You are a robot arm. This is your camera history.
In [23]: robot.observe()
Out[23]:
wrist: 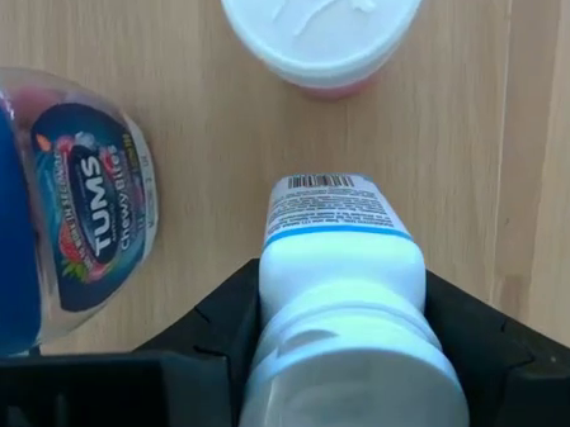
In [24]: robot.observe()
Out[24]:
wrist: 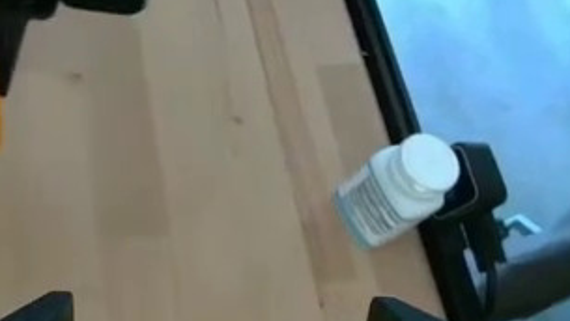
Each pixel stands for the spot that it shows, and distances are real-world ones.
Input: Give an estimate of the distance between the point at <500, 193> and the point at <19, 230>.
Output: Approximately 326 mm
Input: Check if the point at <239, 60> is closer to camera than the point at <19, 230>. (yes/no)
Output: No
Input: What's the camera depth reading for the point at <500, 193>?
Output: Approximately 452 mm
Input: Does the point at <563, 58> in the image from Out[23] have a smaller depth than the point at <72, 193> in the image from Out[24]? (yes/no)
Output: Yes
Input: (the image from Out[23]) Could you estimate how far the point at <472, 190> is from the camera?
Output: Approximately 149 mm
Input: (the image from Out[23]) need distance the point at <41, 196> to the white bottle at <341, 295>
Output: Approximately 79 mm
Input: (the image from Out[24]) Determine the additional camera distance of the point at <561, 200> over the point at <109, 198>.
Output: Approximately 1201 mm
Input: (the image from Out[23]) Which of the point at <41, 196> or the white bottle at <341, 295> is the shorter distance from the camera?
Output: The white bottle at <341, 295>
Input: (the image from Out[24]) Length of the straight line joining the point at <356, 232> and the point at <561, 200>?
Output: Approximately 1295 mm
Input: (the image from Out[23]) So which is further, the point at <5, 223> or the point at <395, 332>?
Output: The point at <5, 223>
